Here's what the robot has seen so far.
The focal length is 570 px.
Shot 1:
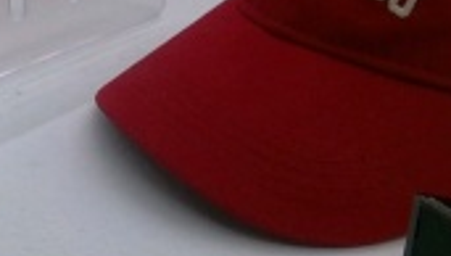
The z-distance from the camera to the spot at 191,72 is 24.2 cm.
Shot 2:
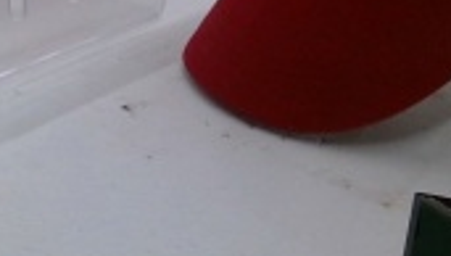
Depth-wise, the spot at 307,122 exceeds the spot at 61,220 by 5.6 cm.
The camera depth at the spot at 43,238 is 18.9 cm.
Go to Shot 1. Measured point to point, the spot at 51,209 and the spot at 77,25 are 15.2 cm apart.
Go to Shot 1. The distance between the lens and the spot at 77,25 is 32.5 cm.
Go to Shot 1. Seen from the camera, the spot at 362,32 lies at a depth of 23.7 cm.
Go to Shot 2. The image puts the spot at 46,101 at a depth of 27.6 cm.
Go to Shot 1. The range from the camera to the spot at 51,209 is 20.4 cm.
